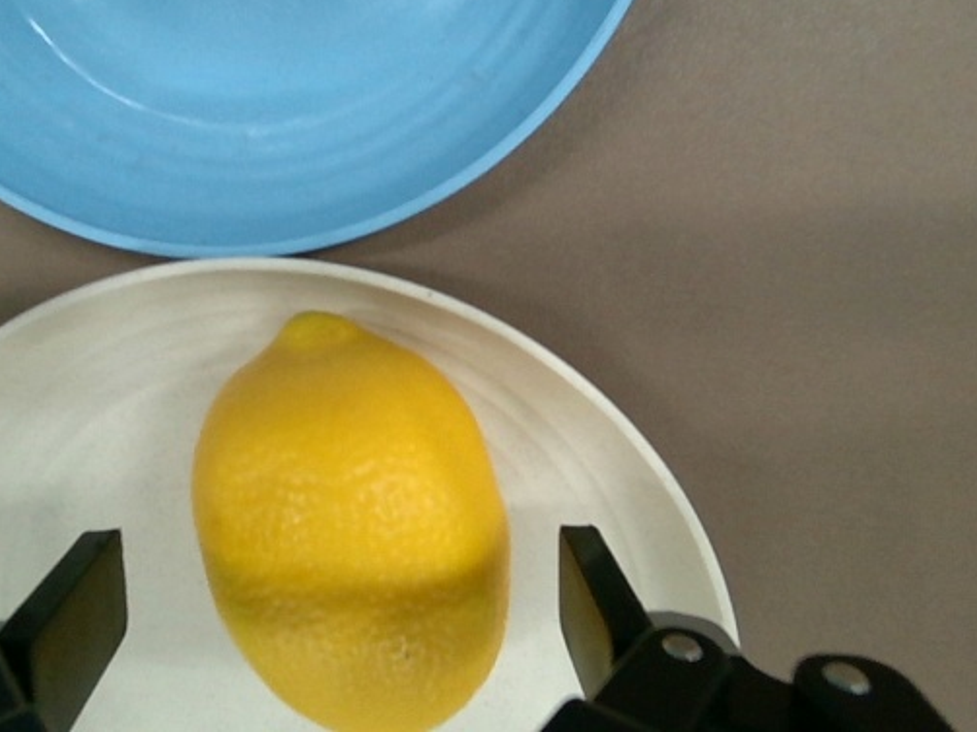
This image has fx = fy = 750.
1. For the gripper to line up with the lemon at pixel <350, 513>, what vertical move in the gripper's frame is needed? Reply in plain English.
Measured in the wrist cam image, the lemon at pixel <350, 513>'s vertical distance from the end effector's aim line is 1.7 centimetres up.
2. How much lateral travel brings the tool tip in line with the lemon at pixel <350, 513>? Reply in plain English.
The left/right gap between the gripper fingers and the lemon at pixel <350, 513> measures 0.3 centimetres right.
3. I'd like the distance from the camera to the lemon at pixel <350, 513>. Reply in plain English.
The distance between the lens and the lemon at pixel <350, 513> is 13.8 centimetres.
